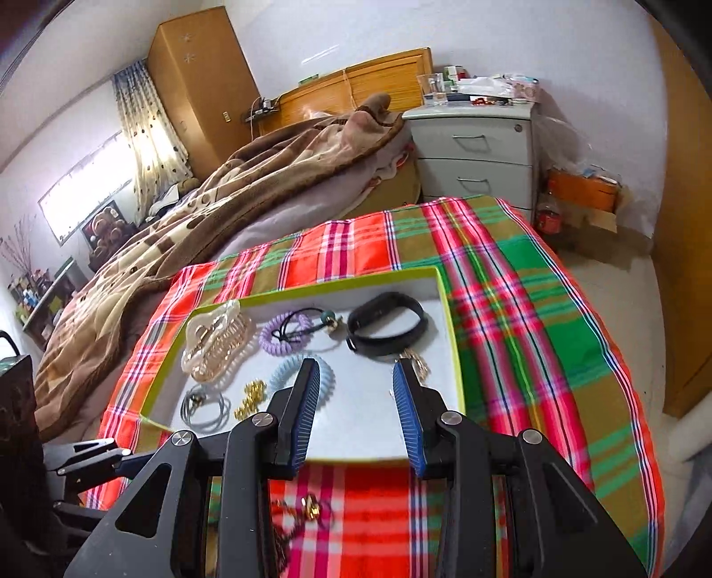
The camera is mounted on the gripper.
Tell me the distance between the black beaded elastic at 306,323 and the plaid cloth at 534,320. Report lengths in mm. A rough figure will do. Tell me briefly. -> About 200 millimetres, straight-line.
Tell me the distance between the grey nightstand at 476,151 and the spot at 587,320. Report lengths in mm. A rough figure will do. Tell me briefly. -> About 691 millimetres, straight-line.
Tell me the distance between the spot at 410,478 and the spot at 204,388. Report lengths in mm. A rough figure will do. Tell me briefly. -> About 206 millimetres, straight-line.
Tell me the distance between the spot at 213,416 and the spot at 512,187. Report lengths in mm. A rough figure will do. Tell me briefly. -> About 868 millimetres, straight-line.
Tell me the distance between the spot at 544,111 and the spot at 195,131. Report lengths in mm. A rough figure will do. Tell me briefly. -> About 2211 millimetres, straight-line.
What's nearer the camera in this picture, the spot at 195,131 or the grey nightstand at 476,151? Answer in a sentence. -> That would be the grey nightstand at 476,151.
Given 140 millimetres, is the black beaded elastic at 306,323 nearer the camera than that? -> No.
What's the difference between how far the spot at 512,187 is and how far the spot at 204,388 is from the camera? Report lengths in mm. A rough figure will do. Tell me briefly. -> About 433 millimetres further away.
